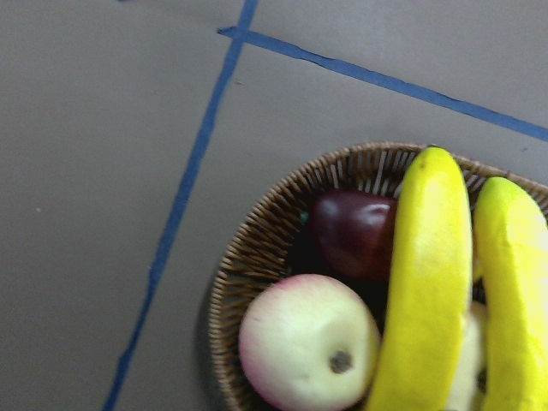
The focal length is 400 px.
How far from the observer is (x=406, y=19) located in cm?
31.6

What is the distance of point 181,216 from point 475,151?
23.5 cm

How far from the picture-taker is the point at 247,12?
1.005 feet

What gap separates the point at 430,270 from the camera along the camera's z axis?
0.179 m

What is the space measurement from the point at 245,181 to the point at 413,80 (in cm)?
15.5

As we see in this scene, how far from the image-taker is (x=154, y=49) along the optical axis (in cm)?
30.0

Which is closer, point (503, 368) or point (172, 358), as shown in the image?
point (503, 368)

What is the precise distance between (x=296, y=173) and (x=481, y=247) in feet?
0.370

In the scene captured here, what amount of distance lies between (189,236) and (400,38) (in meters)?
0.226

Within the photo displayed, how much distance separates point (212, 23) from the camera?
0.997 ft

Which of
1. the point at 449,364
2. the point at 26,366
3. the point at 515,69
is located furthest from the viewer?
the point at 515,69

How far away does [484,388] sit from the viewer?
18.5 centimetres

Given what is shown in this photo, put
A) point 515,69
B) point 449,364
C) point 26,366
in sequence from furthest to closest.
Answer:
1. point 515,69
2. point 26,366
3. point 449,364

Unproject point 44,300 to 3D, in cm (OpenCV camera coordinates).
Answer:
(-16.6, 6.9, 28.5)

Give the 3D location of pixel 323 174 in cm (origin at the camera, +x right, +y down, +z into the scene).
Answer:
(3.2, -2.0, 26.4)

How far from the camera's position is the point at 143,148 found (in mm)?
295

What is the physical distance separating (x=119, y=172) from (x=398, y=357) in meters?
0.226

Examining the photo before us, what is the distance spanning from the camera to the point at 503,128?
31.7cm

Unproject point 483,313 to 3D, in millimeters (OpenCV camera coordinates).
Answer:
(101, 53, 192)

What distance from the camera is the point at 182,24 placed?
0.302 metres

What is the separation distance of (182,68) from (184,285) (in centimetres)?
16.4

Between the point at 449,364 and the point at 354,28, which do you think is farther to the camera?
the point at 354,28

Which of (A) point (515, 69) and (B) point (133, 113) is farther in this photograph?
(A) point (515, 69)
